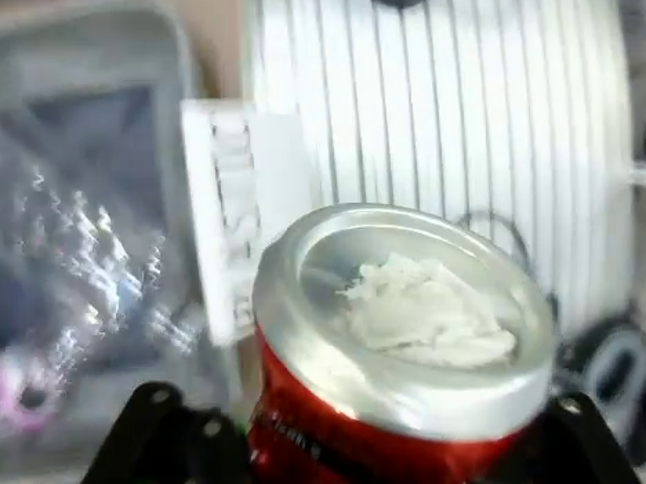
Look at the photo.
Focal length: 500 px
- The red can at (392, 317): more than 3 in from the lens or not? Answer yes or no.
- Yes.
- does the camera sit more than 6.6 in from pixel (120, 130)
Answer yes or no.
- Yes.
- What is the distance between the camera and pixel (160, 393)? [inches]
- Roughly 4 in.
